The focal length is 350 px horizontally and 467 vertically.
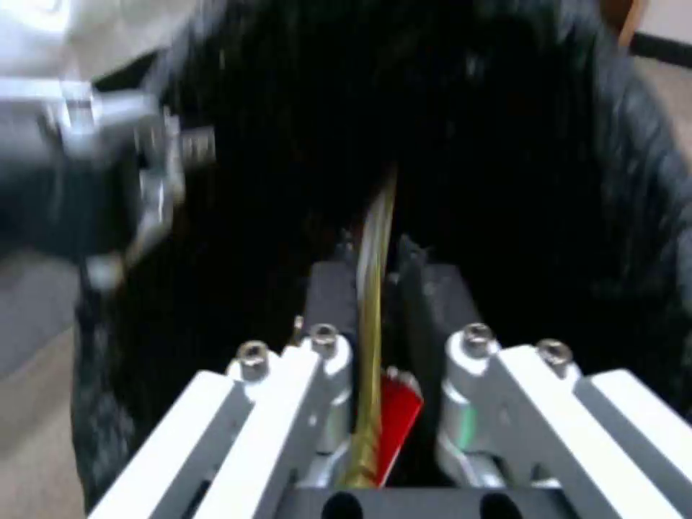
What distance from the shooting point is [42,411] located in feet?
1.575

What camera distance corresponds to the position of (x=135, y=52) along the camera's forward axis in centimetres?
42.4

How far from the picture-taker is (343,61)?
0.698 feet

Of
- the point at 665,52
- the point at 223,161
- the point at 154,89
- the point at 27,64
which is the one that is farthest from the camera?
the point at 665,52

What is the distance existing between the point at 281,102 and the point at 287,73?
1.3 cm

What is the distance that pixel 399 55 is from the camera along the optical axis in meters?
0.217

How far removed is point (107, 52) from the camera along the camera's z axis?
0.390 metres

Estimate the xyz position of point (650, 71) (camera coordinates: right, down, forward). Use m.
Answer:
(0.903, -0.422, 1.026)

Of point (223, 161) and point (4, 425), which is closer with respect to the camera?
point (223, 161)

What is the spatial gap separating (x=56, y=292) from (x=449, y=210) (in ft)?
1.819

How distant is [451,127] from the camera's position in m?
0.231

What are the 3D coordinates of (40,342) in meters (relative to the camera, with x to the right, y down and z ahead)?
(-0.449, 0.090, 0.508)

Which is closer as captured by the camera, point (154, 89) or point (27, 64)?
point (154, 89)

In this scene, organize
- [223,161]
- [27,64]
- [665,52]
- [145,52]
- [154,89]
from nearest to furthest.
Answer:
[154,89]
[223,161]
[27,64]
[145,52]
[665,52]

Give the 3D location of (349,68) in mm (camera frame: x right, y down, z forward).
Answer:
(2, -89, 216)

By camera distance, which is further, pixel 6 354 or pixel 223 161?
pixel 6 354

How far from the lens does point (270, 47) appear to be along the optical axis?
186mm

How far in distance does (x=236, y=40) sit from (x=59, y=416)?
1.711 feet

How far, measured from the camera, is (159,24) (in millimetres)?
418

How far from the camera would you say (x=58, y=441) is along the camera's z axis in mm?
462

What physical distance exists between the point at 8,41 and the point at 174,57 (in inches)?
11.08

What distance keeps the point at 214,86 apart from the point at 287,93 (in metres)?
0.045

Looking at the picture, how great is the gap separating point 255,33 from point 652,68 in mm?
1334
